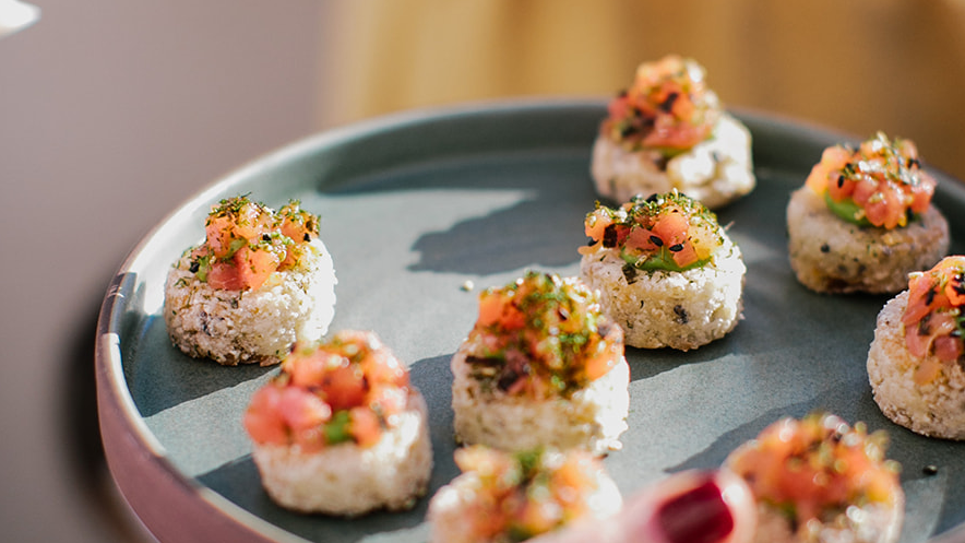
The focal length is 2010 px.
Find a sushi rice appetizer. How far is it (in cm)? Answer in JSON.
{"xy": [515, 498], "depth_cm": 46.1}
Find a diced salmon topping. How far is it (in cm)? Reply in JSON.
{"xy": [815, 467], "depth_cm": 45.7}
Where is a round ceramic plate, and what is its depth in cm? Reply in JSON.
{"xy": [684, 409], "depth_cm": 52.3}
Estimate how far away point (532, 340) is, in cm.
50.0
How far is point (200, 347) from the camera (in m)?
0.525
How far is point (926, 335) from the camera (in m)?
0.509
